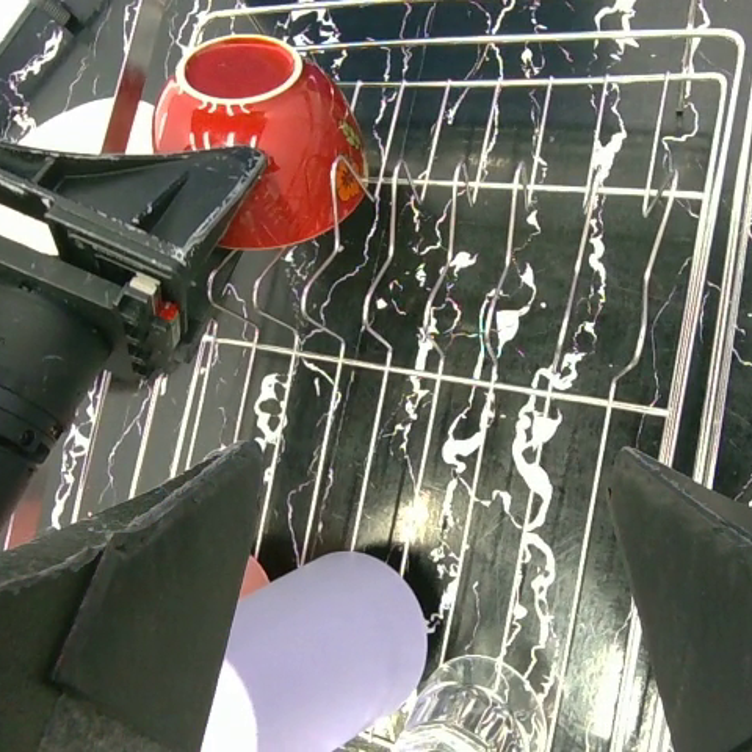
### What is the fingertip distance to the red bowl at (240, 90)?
The gap is 231 mm.

